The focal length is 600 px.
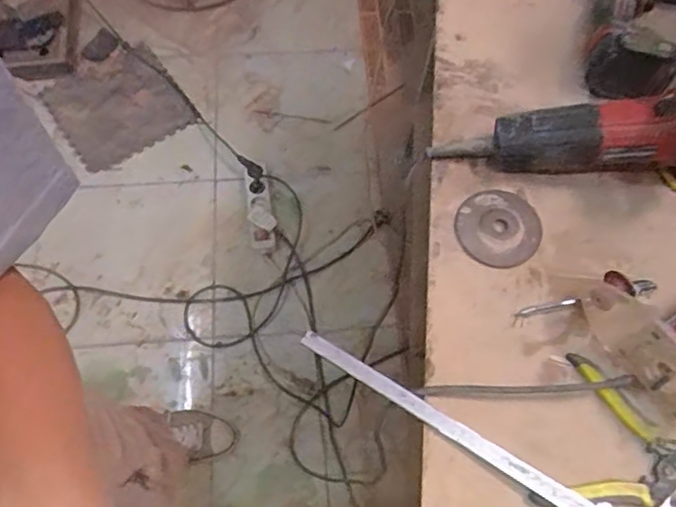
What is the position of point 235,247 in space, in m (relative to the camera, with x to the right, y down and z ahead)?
(-0.234, -0.013, 1.378)

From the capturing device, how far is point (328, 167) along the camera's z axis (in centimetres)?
149.7

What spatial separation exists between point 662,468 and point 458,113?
428 millimetres

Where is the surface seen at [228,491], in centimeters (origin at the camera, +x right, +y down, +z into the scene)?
(-21.1, 46.0, 117.2)

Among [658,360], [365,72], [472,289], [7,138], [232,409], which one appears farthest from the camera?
[365,72]

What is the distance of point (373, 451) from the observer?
1.20 m

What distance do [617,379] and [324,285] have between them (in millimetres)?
864

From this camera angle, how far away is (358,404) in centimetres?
122.8

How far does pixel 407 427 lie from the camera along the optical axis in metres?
1.17

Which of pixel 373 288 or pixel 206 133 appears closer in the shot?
pixel 373 288

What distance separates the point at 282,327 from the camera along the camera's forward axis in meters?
1.31

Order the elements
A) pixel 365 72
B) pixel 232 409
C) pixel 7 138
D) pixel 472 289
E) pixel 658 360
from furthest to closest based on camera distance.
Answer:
pixel 365 72 > pixel 232 409 > pixel 472 289 > pixel 658 360 > pixel 7 138

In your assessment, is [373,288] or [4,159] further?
[373,288]

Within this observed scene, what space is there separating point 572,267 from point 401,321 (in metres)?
0.72

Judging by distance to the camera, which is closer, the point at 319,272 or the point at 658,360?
the point at 658,360

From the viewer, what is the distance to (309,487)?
3.894ft

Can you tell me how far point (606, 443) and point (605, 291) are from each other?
139 mm

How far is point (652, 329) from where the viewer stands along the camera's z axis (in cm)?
50.5

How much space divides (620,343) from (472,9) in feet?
1.68

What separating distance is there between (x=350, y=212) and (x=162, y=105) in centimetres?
56.7

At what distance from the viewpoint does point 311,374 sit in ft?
4.13

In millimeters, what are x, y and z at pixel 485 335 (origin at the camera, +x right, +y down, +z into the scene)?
(143, 79, 581)

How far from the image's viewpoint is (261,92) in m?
1.59
